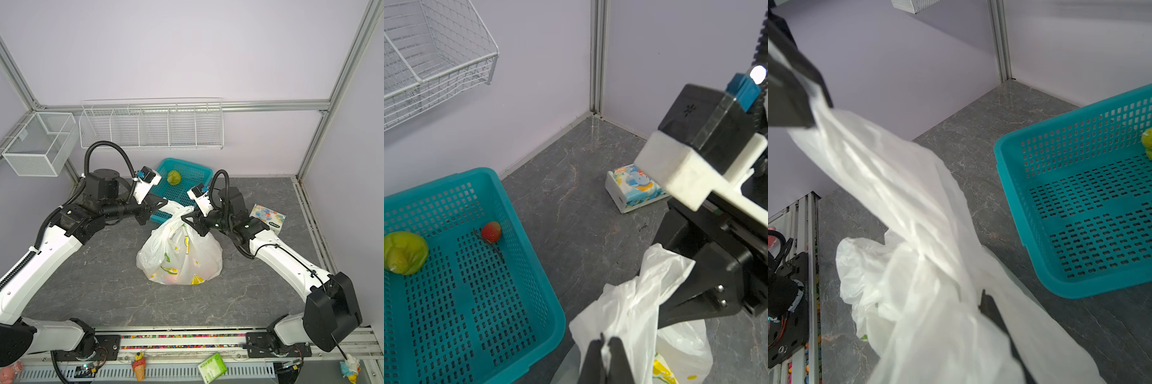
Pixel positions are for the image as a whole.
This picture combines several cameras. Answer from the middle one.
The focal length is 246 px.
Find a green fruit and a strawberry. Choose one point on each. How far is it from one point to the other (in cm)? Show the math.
Green fruit: pixel (402, 252), depth ~ 40.8 cm
Strawberry: pixel (491, 232), depth ~ 48.0 cm
Difference in the image plane ~ 12.0 cm
Depth difference = 48.0 - 40.8 = 7.2 cm
Distance = sqrt(difference in the image plane**2 + depth difference**2) = sqrt(12.0**2 + 7.2**2) = 14.0 cm
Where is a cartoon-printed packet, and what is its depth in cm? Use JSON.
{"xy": [633, 184], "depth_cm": 53.6}
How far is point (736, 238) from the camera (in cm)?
15.7
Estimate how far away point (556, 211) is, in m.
0.56
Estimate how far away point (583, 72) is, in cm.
73.6
